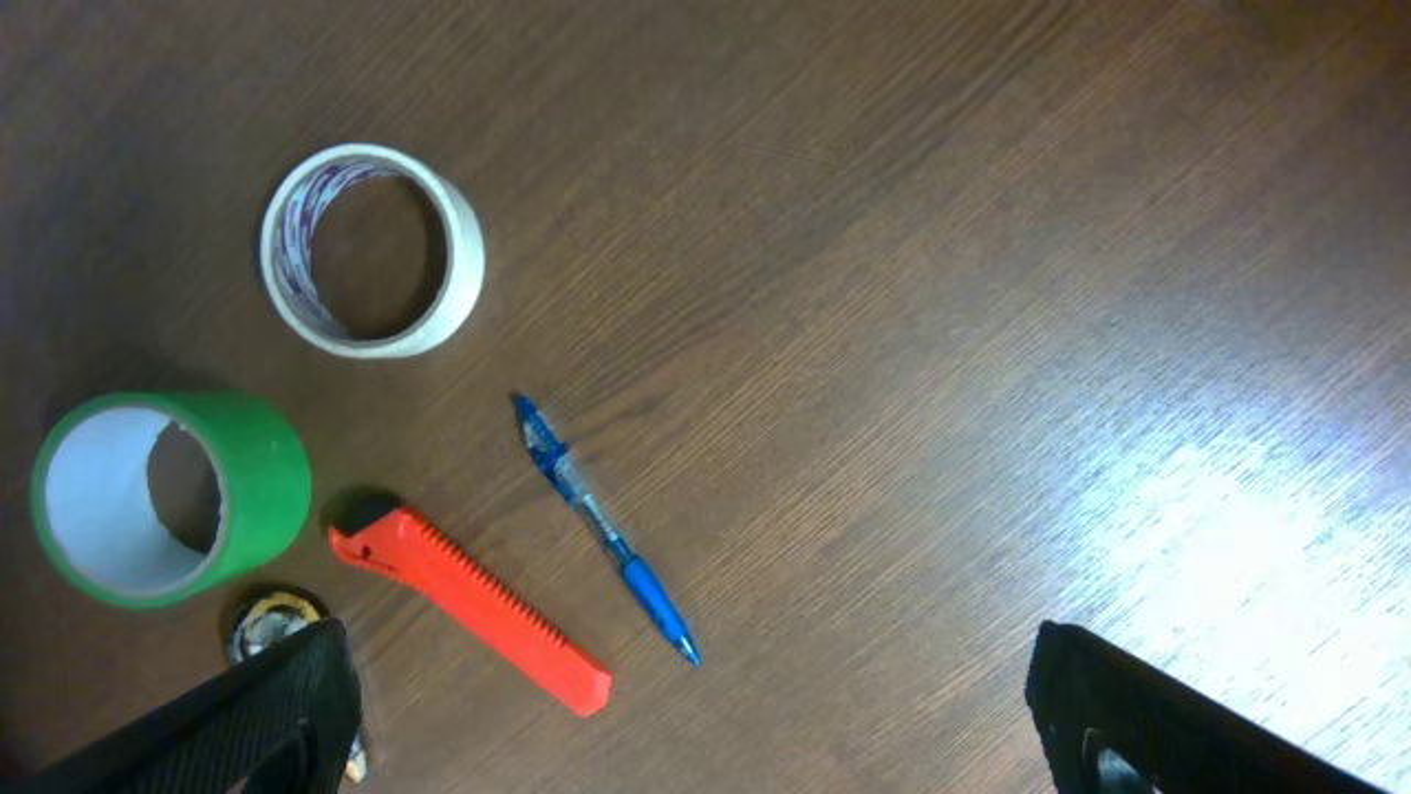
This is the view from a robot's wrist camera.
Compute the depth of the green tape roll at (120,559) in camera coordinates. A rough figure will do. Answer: 0.31 metres
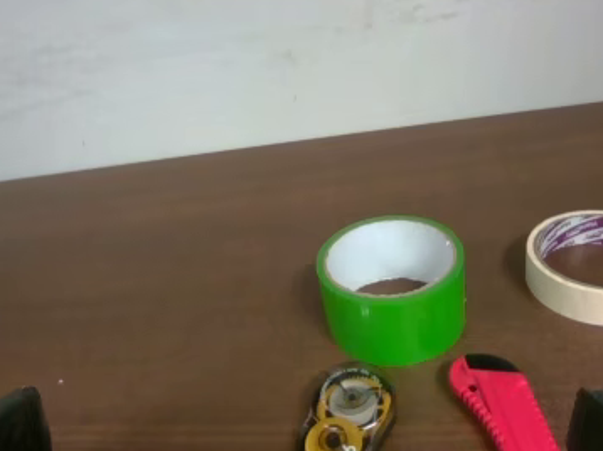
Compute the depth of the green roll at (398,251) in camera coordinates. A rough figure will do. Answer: 0.38 metres
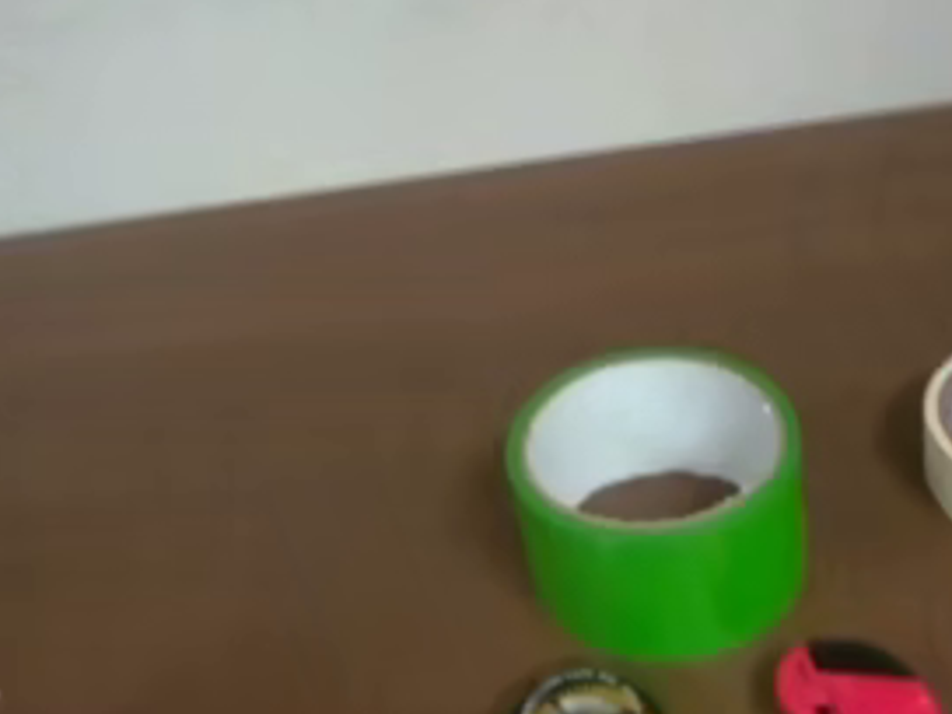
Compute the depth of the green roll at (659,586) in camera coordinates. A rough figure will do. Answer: 0.32 metres
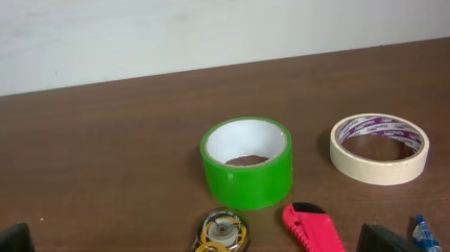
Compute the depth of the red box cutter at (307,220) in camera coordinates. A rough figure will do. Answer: 0.28 metres
